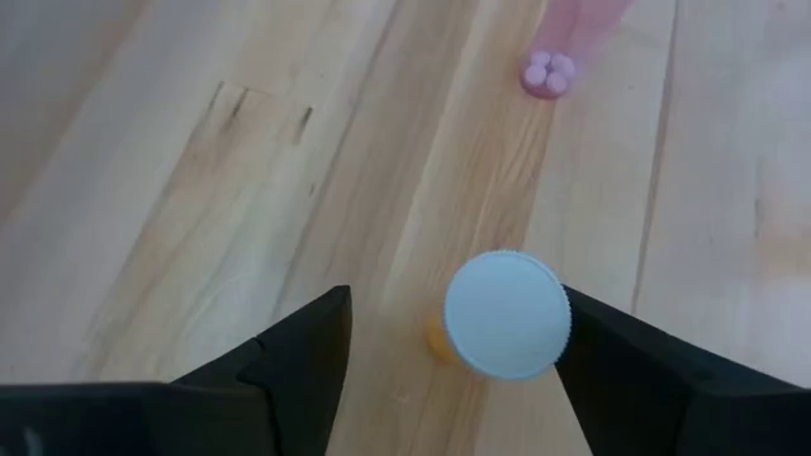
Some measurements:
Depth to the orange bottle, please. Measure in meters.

approx. 0.082 m

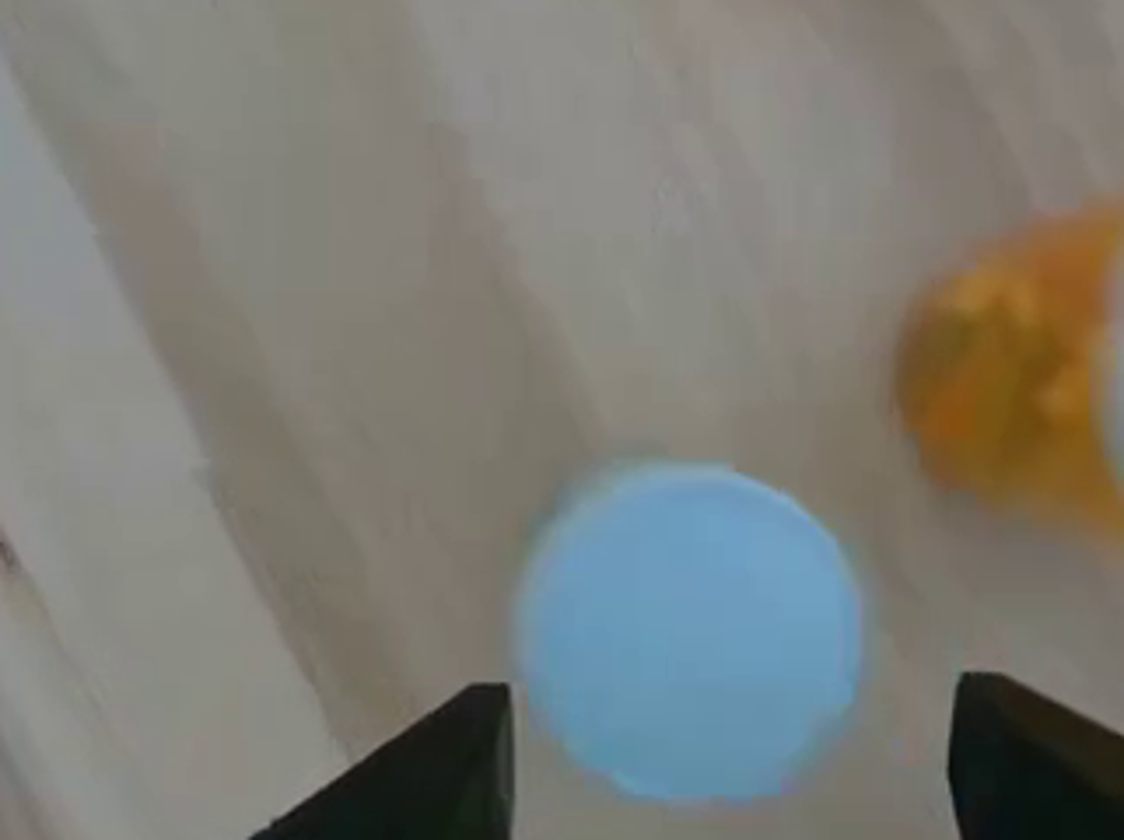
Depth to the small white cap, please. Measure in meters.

approx. 0.085 m

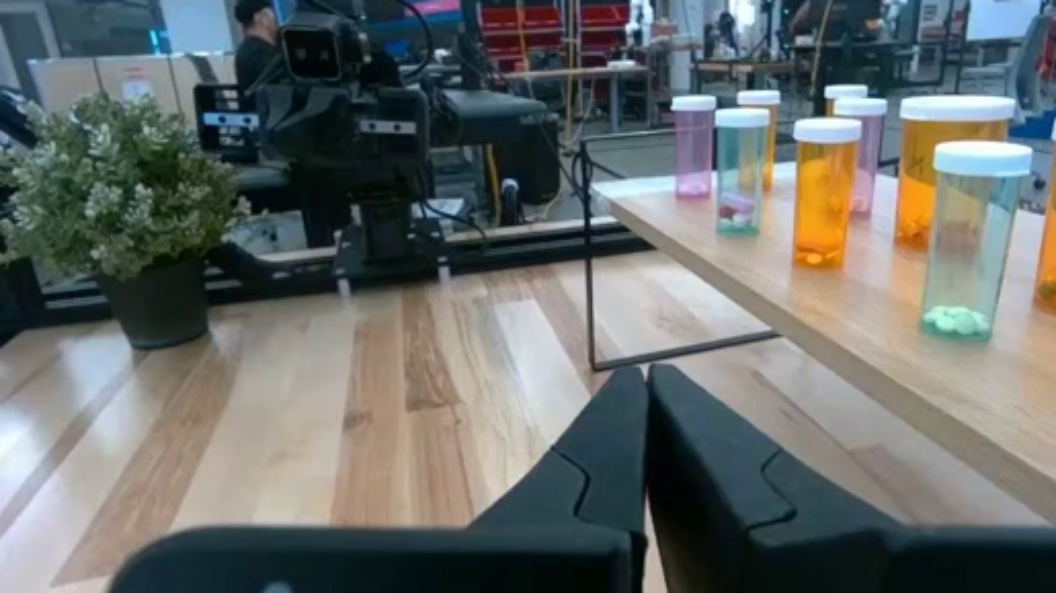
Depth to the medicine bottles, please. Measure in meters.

approx. 0.215 m

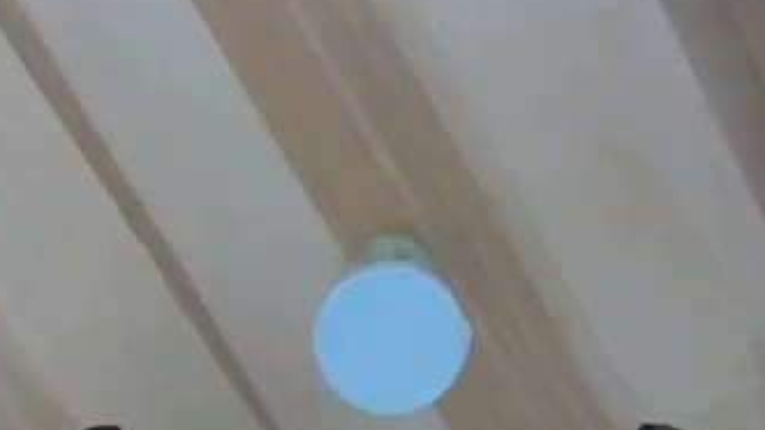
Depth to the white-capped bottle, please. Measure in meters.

approx. 0.128 m

